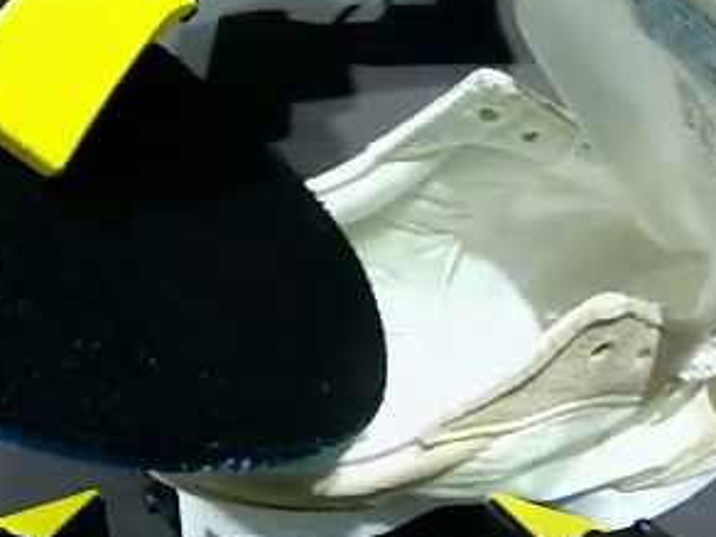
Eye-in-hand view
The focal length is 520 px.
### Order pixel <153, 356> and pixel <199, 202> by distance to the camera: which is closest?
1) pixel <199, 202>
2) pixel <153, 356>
2) pixel <153, 356>

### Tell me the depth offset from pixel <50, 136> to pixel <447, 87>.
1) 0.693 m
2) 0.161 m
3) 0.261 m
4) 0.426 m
3) 0.261 m

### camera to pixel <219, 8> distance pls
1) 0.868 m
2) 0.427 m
2) 0.427 m

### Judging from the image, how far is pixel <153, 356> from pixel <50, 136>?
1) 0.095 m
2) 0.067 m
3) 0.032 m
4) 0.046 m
3) 0.032 m

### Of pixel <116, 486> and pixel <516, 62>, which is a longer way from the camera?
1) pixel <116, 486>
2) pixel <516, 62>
2) pixel <516, 62>

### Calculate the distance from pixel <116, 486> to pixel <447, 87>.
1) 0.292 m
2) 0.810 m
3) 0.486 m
1) 0.292 m

